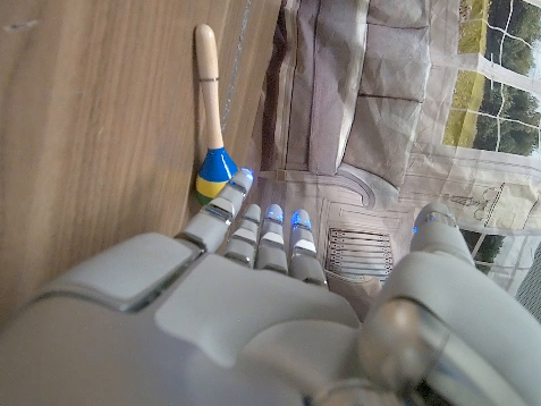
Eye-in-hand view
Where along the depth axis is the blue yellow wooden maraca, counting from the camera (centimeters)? 28.2cm
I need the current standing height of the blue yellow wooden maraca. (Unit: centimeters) 3.5cm
